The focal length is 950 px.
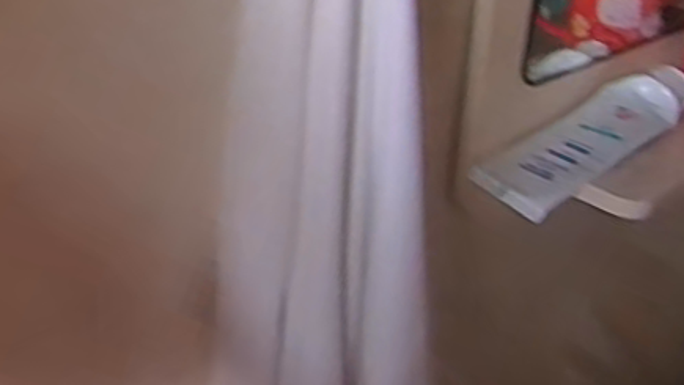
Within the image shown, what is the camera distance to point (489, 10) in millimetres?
536

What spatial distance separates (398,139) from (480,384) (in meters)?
1.293

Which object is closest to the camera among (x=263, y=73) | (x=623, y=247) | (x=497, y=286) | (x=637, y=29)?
(x=263, y=73)

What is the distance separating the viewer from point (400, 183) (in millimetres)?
434

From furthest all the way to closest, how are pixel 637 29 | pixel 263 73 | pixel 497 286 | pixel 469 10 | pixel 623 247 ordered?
1. pixel 497 286
2. pixel 623 247
3. pixel 637 29
4. pixel 469 10
5. pixel 263 73

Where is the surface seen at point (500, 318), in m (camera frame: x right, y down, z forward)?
(0.272, 0.216, 1.629)

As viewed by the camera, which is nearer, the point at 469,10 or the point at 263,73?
the point at 263,73

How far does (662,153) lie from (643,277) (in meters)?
0.710

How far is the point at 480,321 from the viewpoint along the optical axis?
1.665m

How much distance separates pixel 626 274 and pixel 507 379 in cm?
31.8

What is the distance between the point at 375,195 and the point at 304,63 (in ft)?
0.234

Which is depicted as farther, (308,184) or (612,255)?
(612,255)

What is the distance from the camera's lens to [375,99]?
1.388ft

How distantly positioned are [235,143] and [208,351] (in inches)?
4.44

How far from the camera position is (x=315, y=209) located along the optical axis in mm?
439

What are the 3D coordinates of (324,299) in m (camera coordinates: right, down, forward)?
(-0.007, 0.050, 0.454)

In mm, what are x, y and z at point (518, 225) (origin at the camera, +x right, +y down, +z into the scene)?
(303, 58, 1623)

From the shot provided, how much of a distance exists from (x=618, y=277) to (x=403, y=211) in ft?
3.401

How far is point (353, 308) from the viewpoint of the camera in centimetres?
46.4

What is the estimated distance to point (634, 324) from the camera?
1.318 metres

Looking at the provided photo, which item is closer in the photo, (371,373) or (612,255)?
(371,373)

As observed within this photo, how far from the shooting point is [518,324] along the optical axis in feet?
5.217

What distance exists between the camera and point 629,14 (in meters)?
0.703
